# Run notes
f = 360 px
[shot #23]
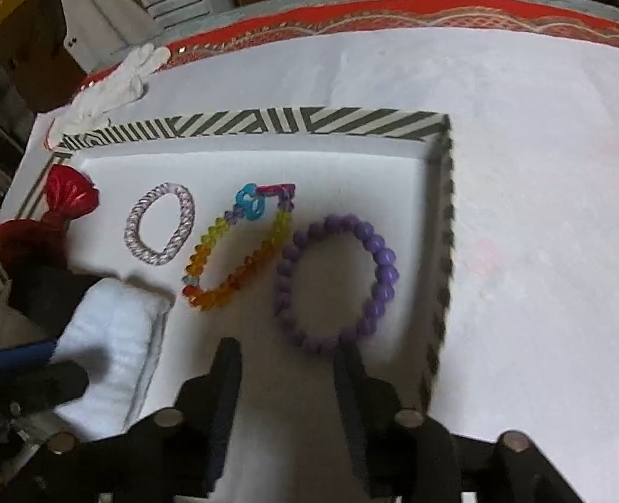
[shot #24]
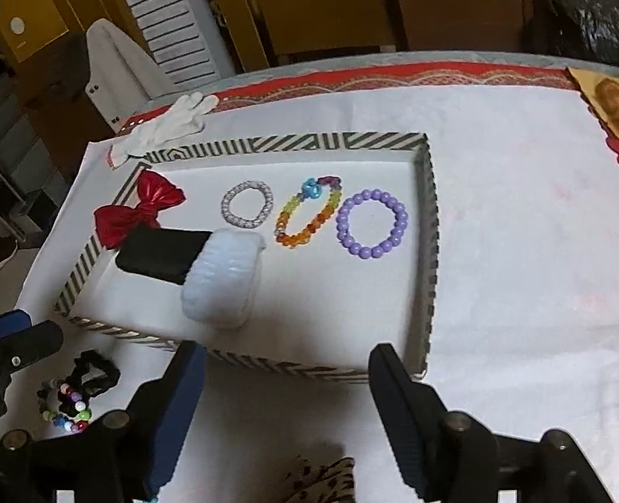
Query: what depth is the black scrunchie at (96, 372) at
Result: 0.275 m
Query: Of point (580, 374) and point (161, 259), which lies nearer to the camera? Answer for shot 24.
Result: point (580, 374)
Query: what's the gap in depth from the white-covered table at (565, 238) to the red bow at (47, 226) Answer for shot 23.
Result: 0.081 m
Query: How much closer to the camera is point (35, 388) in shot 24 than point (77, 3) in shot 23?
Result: 0.319 m
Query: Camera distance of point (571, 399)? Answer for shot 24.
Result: 0.188 m
